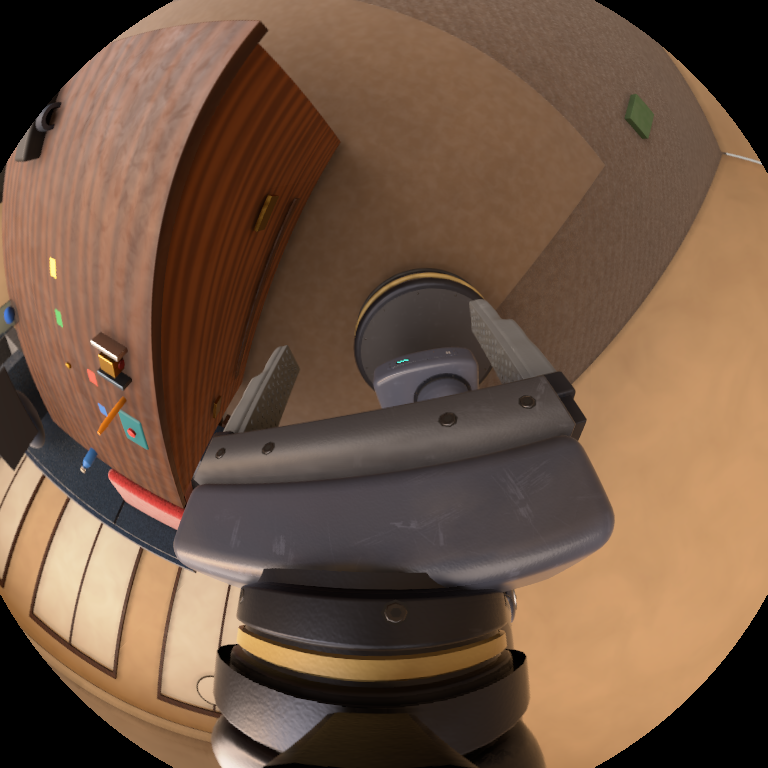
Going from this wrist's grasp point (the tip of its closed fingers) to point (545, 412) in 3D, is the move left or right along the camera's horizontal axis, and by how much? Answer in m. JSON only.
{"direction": "right", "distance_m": 0.042}

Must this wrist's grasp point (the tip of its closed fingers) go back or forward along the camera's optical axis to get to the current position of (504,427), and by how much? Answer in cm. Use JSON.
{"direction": "back", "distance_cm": 9.8}

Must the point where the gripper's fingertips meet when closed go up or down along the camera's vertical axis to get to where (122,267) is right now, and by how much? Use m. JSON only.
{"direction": "up", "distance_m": 0.148}

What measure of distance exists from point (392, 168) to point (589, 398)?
158.4 centimetres

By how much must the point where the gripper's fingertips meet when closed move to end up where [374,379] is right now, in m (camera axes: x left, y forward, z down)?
(0.022, 0.548, 0.016)

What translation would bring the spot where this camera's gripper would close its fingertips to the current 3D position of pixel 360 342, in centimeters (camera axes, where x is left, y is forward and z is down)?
(8.3, 80.7, -12.4)

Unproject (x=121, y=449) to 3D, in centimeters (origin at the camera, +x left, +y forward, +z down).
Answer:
(86.4, 54.1, 21.6)

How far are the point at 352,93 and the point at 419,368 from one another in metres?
1.061

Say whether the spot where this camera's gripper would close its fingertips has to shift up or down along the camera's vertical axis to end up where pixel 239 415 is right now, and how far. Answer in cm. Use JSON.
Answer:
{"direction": "down", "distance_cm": 4.3}

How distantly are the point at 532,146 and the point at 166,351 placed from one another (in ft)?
4.560

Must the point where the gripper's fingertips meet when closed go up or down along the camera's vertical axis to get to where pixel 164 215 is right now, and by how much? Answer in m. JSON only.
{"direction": "up", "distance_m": 0.185}

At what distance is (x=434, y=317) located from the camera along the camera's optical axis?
0.896 meters

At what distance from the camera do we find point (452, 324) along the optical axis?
912 millimetres

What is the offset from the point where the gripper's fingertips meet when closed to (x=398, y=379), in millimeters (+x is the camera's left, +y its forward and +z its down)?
(-41, 523, 17)

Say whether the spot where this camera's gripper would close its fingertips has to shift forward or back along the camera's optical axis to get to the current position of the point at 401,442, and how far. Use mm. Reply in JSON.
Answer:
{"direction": "back", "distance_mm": 93}

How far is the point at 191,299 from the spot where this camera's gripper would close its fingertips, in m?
0.497

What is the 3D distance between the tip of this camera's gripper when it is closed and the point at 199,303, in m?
0.536

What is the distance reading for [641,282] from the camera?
3.077ft

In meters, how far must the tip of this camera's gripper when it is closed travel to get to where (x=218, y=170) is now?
0.415

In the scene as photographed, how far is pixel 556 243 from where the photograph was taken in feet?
2.958
